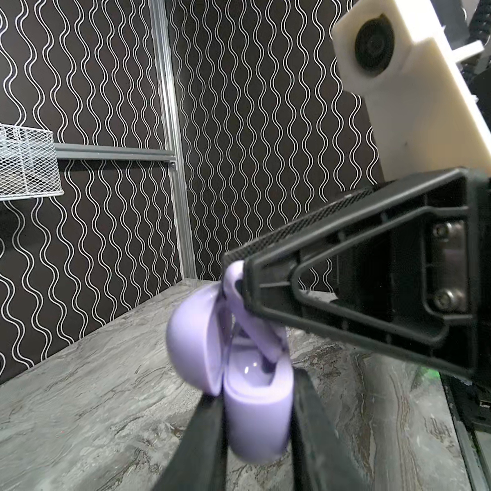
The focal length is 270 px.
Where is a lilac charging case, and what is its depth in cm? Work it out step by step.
Pixel: (232, 356)
Edge pixels: (205, 392), (286, 341)
Size in the image = sqrt((286 - 205)**2 + (392 - 341)**2) = 96 px
Actual size ~ 2.6 cm
Distance from the camera = focal length * actual size / size in the image = 270 * 2.6 / 96 = 7.3 cm
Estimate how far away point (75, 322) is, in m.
0.66
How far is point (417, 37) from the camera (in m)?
0.10
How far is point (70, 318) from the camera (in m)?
0.65
